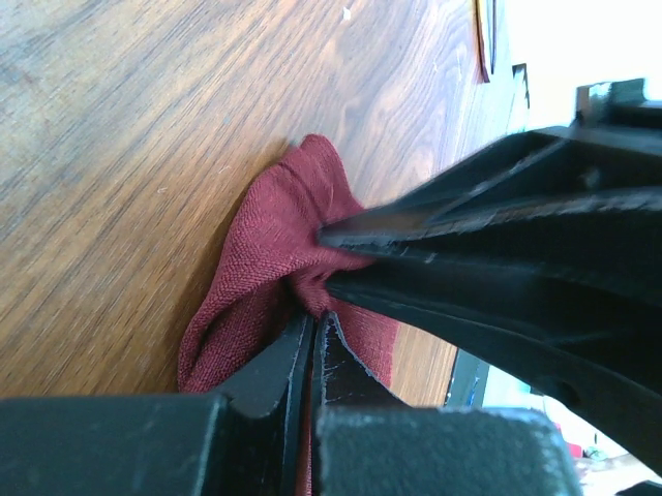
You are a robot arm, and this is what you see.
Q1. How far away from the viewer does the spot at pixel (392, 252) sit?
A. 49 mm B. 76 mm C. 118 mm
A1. C

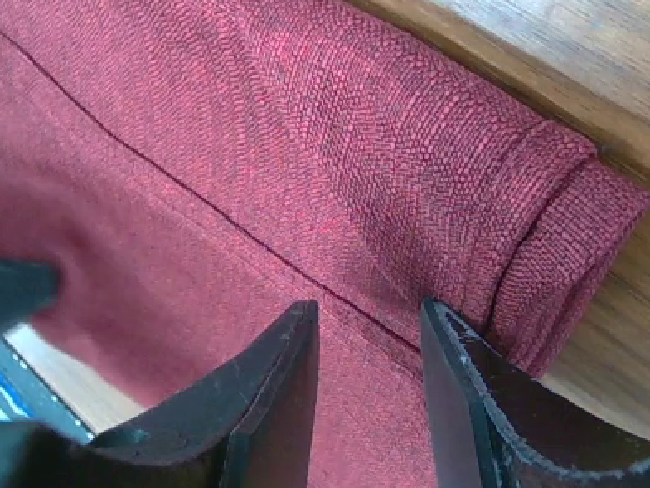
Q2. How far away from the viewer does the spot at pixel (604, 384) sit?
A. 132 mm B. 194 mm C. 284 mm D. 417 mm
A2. A

